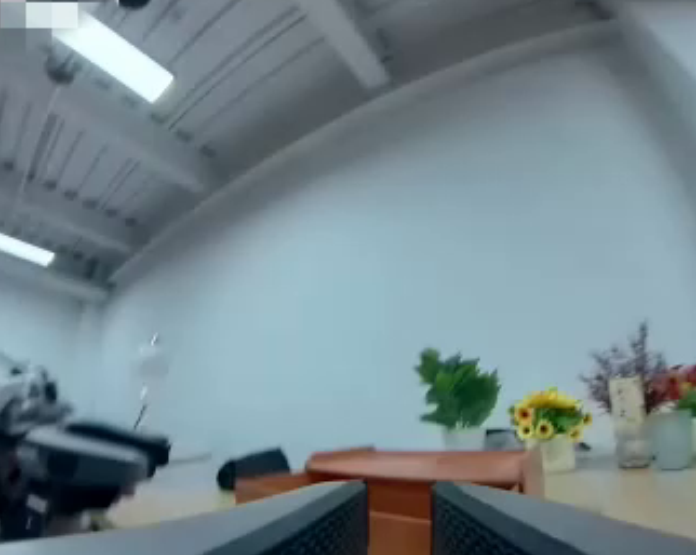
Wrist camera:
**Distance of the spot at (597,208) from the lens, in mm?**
999mm

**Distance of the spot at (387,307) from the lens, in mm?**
1443mm

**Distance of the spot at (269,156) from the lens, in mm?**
2273mm

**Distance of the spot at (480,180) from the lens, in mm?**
1358mm

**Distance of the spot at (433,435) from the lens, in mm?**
1116mm

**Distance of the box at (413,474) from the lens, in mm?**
270mm

